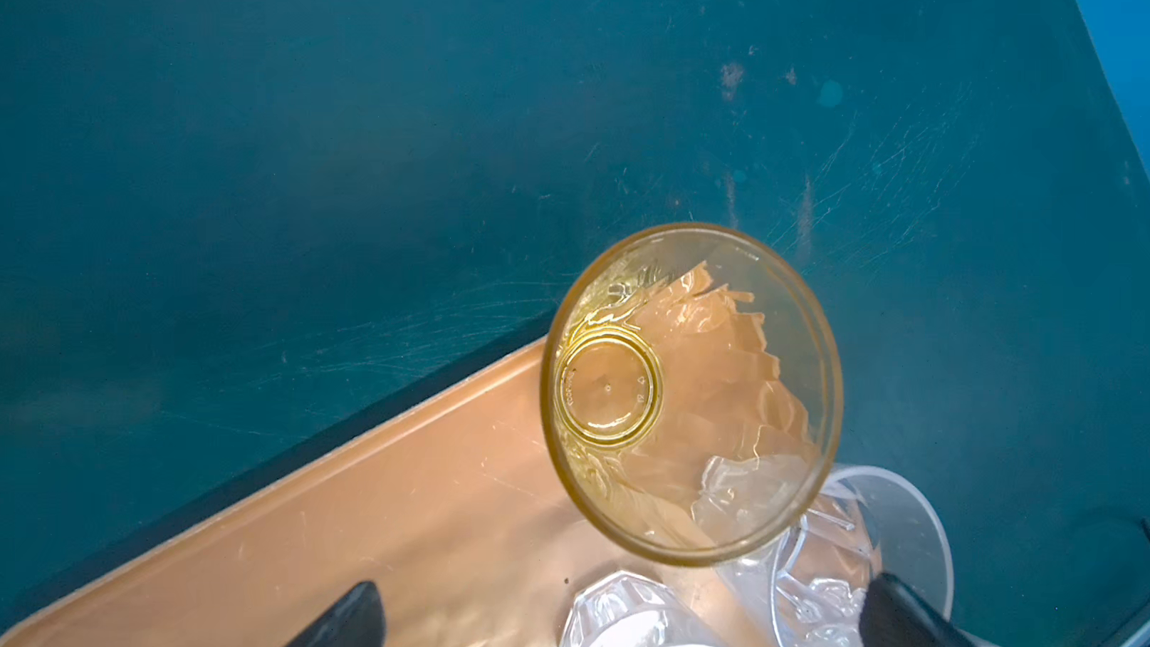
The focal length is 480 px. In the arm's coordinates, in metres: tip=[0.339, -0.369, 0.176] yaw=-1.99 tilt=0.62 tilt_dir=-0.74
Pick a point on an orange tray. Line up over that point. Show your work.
Orange tray: at (433, 508)
Spot straight below the gripper: (547, 467)
Offset right in the image ≈ -0.055 m
Offset up in the image ≈ -0.017 m
Image right, in the arm's axes = (cos(yaw), sin(yaw)) = (cos(-1.99), sin(-1.99)) = (-0.407, -0.913)
Image up, in the arm's axes = (-sin(yaw), cos(yaw)) = (0.913, -0.407)
Move = offset right × image right + offset up × image up = -0.055 × (-0.407, -0.913) + (-0.017) × (0.913, -0.407) = (0.007, 0.057) m
New position = tip + move = (0.339, -0.369) + (0.007, 0.057) = (0.346, -0.312) m
Length of the move = √(0.007² + 0.057²) = 0.057 m
Already lined up (within 0.02 m)? 0.057 ≥ 0.02, so no
